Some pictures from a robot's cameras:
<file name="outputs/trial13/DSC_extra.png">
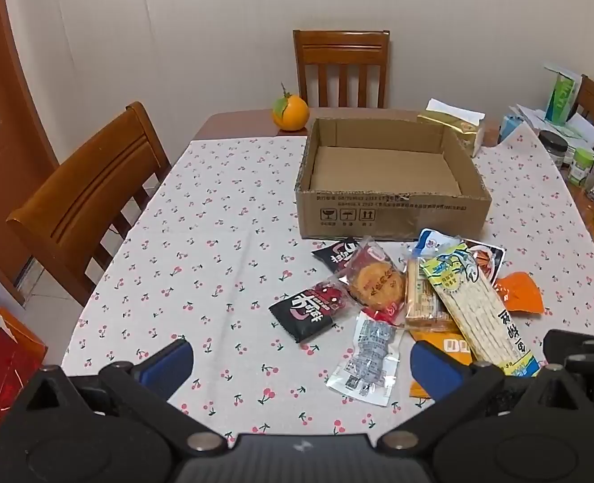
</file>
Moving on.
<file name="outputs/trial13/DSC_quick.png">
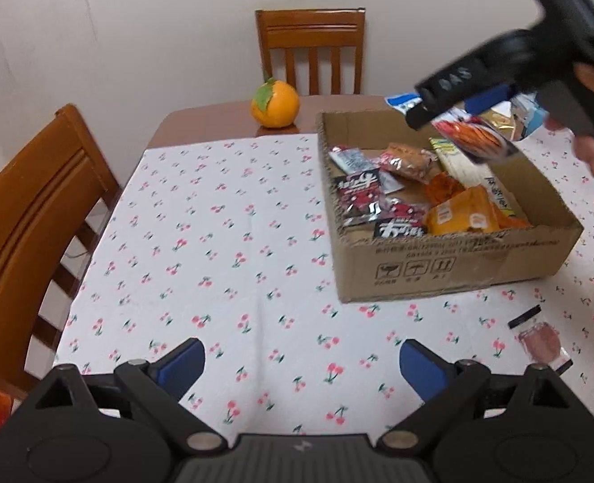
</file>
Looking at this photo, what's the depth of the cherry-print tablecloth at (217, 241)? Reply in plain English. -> 14.0 inches or so.
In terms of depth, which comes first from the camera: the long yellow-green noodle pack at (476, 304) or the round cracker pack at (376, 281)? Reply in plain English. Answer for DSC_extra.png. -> The long yellow-green noodle pack is closest.
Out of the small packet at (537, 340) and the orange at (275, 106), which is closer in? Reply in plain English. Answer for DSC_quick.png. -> The small packet is closer.
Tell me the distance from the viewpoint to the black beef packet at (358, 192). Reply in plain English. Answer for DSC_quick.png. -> 13.4 inches.
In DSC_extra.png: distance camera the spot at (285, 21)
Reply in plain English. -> Depth: 47.0 inches.
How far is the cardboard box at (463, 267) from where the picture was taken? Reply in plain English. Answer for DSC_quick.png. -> Looks like 10.4 inches.
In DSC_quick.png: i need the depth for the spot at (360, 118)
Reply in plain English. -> Its depth is about 16.6 inches.
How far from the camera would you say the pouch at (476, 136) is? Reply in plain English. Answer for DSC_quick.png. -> Roughly 9.2 inches from the viewpoint.
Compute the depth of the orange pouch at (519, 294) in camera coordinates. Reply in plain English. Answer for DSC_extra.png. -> Approximately 13.0 inches.
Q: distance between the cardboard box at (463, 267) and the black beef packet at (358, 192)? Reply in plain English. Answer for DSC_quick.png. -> It's about 5.2 inches.
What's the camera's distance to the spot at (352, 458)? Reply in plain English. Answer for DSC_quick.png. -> 2.0 inches, roughly.
